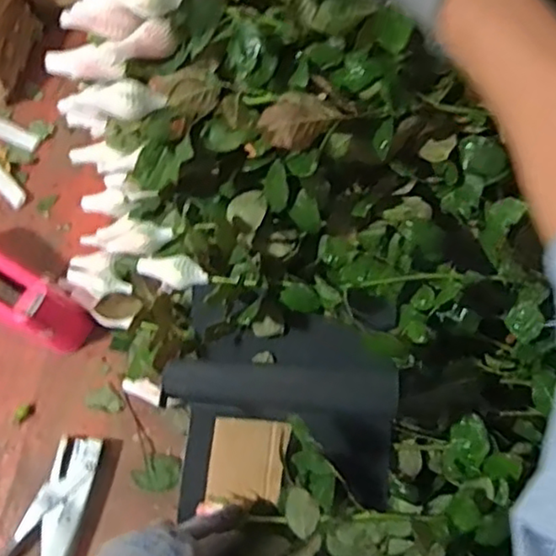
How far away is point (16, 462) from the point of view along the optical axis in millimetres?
758

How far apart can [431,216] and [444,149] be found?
0.074 metres

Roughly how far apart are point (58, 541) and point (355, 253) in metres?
0.429

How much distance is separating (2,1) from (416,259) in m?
0.641

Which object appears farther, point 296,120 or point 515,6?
point 296,120

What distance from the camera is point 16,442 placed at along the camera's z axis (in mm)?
764

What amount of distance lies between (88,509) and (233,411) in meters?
0.197

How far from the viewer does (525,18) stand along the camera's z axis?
0.362 metres

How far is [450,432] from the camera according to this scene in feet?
2.205

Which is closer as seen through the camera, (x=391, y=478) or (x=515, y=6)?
(x=515, y=6)

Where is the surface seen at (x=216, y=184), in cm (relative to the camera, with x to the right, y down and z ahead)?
(-6.5, -9.9, 69.8)

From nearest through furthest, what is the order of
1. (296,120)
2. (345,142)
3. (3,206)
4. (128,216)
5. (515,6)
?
(515,6) < (296,120) < (345,142) < (128,216) < (3,206)

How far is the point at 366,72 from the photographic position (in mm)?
591

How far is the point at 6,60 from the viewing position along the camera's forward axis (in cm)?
88.9

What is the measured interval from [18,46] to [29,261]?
29.7 cm

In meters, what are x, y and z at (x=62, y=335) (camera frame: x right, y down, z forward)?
(-0.250, 0.067, 0.786)

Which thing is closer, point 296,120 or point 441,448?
point 296,120

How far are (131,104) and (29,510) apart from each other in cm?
44.1

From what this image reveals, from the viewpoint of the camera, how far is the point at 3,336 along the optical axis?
31.49 inches

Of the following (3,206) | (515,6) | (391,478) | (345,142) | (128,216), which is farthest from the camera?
(3,206)

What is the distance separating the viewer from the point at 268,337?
0.682 meters

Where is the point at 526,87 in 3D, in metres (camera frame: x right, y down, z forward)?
(0.141, -0.108, 0.362)

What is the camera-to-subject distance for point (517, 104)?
0.367 meters
